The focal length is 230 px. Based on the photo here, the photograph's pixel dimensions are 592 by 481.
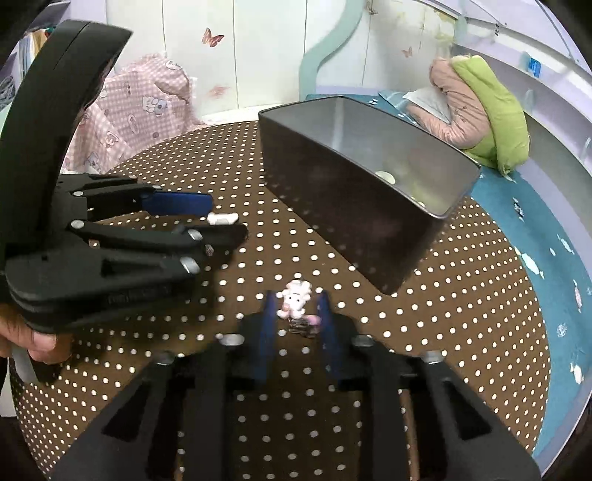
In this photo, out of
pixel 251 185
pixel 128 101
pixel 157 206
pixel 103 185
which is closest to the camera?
pixel 103 185

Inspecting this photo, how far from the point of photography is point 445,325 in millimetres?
117

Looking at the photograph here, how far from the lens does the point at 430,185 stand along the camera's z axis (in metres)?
0.16

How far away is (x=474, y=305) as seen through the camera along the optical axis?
0.12 metres

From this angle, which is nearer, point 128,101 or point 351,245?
point 351,245

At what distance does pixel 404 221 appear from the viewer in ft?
0.31

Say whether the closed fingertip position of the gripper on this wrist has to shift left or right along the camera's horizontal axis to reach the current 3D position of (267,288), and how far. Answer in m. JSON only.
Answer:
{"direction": "left", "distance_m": 0.018}

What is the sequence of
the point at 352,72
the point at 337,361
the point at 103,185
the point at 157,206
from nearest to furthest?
the point at 337,361
the point at 103,185
the point at 157,206
the point at 352,72

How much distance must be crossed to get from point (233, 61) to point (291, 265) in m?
1.37

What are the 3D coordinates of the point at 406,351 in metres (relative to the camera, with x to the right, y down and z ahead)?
(0.064, 0.064, 0.109)

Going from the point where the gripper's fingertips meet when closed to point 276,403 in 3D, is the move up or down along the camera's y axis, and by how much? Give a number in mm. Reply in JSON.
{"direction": "down", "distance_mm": 46}

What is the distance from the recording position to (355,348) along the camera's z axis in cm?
7.2

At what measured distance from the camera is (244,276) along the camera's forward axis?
5.61 inches

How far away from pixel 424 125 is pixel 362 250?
1.21m

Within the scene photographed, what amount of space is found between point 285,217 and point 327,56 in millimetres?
1381

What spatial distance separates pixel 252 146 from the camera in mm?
248

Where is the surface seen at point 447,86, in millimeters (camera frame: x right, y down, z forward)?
(759, -772, 752)

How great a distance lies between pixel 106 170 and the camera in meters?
0.54

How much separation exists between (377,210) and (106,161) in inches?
31.66

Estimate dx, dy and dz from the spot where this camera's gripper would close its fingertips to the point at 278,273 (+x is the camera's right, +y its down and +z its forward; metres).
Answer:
(-0.012, -0.016, 0.015)

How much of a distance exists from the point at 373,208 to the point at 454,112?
1139 mm

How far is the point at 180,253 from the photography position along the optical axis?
3.75 inches

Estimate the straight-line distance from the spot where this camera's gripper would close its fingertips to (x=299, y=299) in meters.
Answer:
0.003

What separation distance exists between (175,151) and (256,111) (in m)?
1.09

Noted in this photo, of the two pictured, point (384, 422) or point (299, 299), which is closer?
point (384, 422)

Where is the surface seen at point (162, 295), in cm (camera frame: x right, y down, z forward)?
(-5.0, 2.1, 7.5)

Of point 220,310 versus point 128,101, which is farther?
point 128,101
